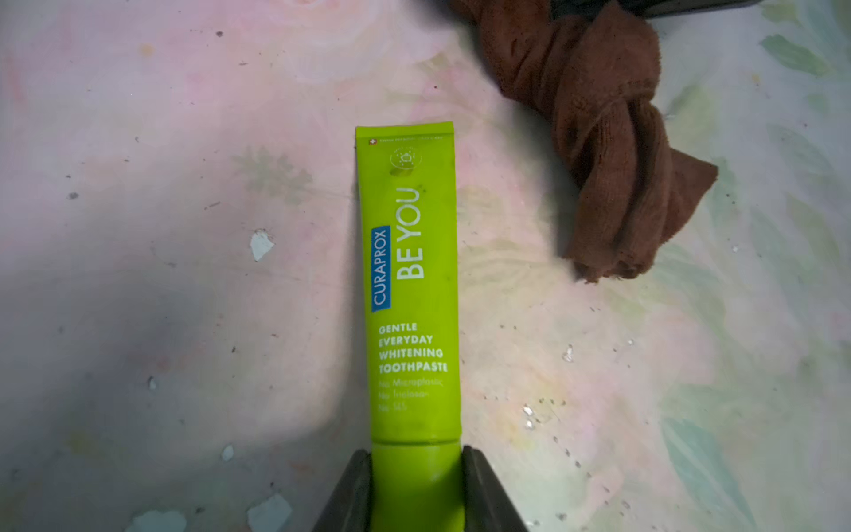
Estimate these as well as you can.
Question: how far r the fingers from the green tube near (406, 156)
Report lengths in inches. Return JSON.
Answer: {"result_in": 4.0}

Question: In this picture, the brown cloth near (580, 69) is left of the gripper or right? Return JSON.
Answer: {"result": "right"}

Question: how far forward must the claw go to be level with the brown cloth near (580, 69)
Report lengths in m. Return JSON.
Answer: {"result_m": 0.086}

